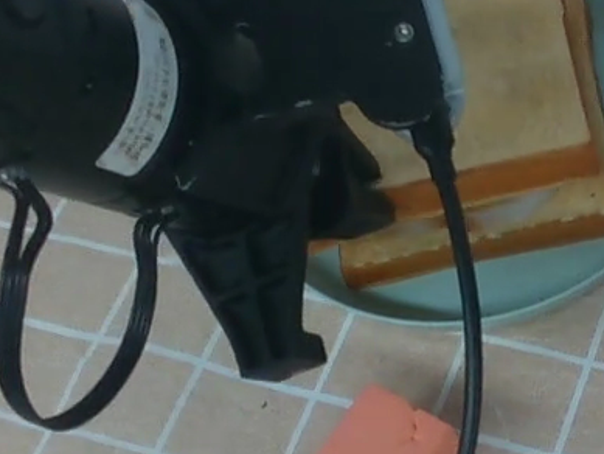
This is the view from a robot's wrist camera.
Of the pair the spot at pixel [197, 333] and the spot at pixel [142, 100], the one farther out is the spot at pixel [197, 333].
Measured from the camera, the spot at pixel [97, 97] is 36.2 cm away.
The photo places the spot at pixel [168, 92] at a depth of 38.0 cm.
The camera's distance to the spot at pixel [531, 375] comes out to 51.2 cm.
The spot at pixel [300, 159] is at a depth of 42.5 cm.
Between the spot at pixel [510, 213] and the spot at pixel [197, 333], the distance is 13.3 cm.
